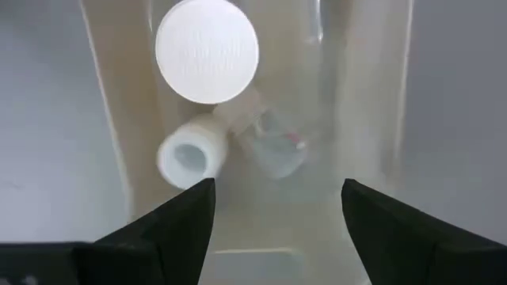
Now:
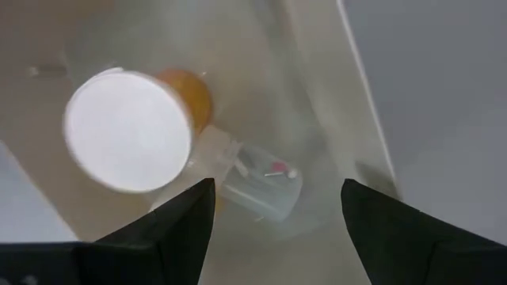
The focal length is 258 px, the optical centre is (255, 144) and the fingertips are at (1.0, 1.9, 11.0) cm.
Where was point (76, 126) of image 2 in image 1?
[166, 35]
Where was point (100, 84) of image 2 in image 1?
[197, 3]
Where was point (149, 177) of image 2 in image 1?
[206, 93]
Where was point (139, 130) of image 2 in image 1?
[216, 50]
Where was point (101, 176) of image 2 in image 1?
[168, 82]
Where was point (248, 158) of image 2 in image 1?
[267, 122]
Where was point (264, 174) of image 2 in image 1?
[275, 139]
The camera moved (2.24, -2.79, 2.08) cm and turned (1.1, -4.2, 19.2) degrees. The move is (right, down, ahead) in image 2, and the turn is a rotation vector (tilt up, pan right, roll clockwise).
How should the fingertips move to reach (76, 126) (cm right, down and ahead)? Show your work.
Same point in image 1: (166, 35)
Lens distortion: small
With the camera's turn undone = (166, 35) rotated by (-1.1, 4.2, -19.2) degrees = (158, 74)
Disparity in x = 158 - 76 = 82 px
Pixels from centre = 158 - 255 = -97 px
Depth = (focal length · move right - pixels from centre · move ahead) / disparity = (258 · 2.24 - (-97) · 2.08) / 82 = (577.92 - (-201.76)) / 82 = 779.68 / 82 = 9.5 cm
Right of the camera = (x - centre x) · depth / focal length = (76 - 255) · 9.5 / 258 = -6.6 cm
Down from the camera = (y - centre y) · depth / focal length = (126 - 144) · 9.5 / 258 = -0.7 cm
From the fingertips = (right, down, depth) - fingertips = (-6.6, -0.7, 9.5) - (1.0, 1.9, 11.0) = (-7.6, -2.6, -1.5) cm
Is that point where the fingertips would close? no
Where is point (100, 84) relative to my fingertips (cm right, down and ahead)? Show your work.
Same point in image 1: (197, 3)
Lens distortion: small
With the camera's turn undone = (197, 3) rotated by (-1.1, 4.2, -19.2) degrees = (176, 35)
Disparity in x = 176 - 100 = 76 px
Pixels from centre = 176 - 255 = -79 px
Depth = (focal length · move right - pixels from centre · move ahead) / disparity = (258 · 2.24 - (-79) · 2.08) / 76 = (577.92 - (-164.32)) / 76 = 742.24 / 76 = 9.8 cm
Right of the camera = (x - centre x) · depth / focal length = (100 - 255) · 9.8 / 258 = -5.9 cm
Down from the camera = (y - centre y) · depth / focal length = (84 - 144) · 9.8 / 258 = -2.3 cm
From the fingertips = (right, down, depth) - fingertips = (-5.9, -2.3, 9.8) - (1.0, 1.9, 11.0) = (-6.9, -4.2, -1.2) cm
Is that point where the fingertips would close? no
